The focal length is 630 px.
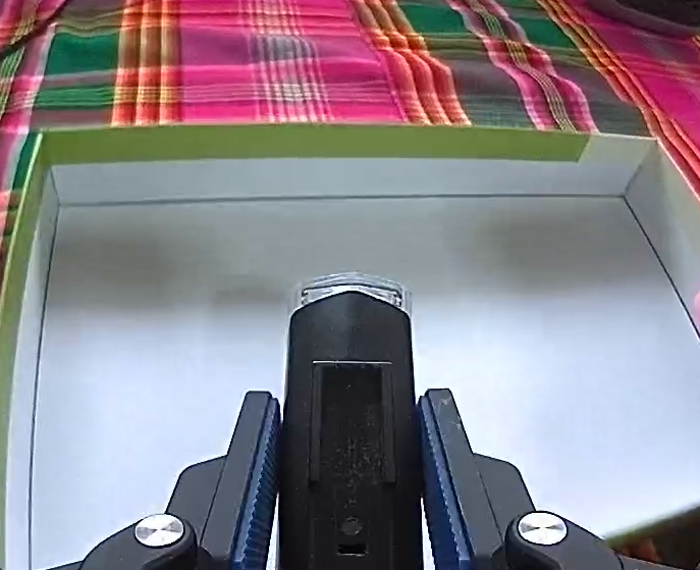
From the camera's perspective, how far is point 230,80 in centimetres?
27.0

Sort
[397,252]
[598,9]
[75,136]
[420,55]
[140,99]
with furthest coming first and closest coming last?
1. [598,9]
2. [420,55]
3. [140,99]
4. [397,252]
5. [75,136]

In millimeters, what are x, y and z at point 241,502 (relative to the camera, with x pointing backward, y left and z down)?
(-87, 16, 32)

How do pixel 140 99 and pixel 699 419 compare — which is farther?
pixel 140 99

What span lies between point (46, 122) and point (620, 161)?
0.243 metres

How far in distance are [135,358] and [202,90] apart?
0.137 m

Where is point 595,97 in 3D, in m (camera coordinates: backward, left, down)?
(-0.315, -0.135, -0.101)

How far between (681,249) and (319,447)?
0.629 ft

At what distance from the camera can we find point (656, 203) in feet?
0.799

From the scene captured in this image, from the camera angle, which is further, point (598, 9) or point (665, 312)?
point (598, 9)

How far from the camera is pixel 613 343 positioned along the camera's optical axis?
0.704ft

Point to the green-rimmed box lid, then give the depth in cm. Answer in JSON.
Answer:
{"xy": [307, 146], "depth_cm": 21.0}

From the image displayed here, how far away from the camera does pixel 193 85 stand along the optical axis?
265mm

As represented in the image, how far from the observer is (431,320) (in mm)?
208

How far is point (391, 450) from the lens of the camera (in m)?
0.109

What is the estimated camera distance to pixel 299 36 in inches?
12.00

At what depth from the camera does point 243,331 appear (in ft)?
0.630

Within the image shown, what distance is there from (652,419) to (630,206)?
0.106 metres
